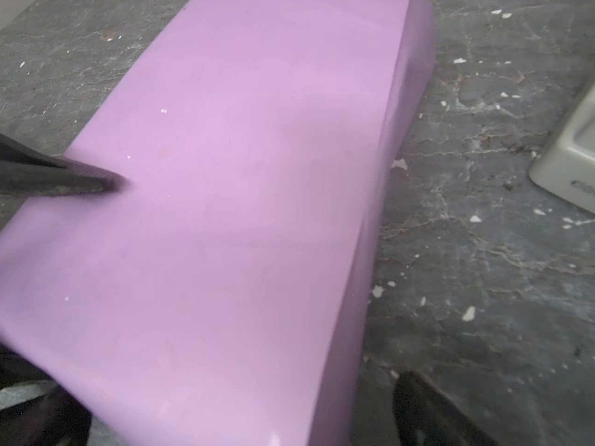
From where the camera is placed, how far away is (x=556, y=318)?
14.7 centimetres

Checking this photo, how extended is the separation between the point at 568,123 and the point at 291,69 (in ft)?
0.423

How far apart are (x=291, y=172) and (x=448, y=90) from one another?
16.0cm

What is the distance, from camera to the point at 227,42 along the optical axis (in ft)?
0.464

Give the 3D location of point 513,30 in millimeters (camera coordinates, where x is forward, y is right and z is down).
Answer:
(229, 141, -121)

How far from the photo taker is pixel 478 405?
0.135 meters

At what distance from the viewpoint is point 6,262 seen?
0.308 ft

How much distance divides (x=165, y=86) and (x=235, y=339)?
0.116 metres

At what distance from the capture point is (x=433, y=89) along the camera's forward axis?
0.215 meters

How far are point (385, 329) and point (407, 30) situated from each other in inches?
4.60

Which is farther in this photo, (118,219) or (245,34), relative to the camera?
(245,34)

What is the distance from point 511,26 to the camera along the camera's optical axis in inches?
9.10

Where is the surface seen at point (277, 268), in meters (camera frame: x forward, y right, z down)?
(0.083, -0.006, 0.011)

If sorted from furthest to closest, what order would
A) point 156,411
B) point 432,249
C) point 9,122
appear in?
point 9,122
point 432,249
point 156,411

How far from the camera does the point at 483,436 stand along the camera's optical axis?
2.99 inches

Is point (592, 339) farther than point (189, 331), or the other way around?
point (592, 339)

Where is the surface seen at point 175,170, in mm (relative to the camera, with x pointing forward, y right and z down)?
(111, -46, -19)

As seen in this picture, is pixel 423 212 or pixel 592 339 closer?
pixel 592 339

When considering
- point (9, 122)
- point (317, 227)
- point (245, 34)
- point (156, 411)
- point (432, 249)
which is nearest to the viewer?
point (156, 411)

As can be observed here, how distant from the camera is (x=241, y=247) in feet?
0.287

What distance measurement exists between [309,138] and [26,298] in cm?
10.2

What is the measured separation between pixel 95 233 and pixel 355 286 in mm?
84

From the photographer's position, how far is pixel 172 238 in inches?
3.63
